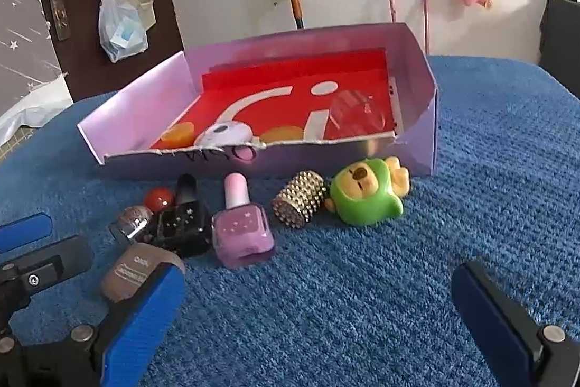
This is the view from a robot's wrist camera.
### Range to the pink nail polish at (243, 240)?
17.9 centimeters

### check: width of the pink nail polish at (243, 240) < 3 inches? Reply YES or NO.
YES

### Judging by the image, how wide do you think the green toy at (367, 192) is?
3.7 centimeters

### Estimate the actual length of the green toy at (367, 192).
5.3 centimeters

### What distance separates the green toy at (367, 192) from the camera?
18.2 centimeters

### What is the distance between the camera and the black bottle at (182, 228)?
19.2 centimeters

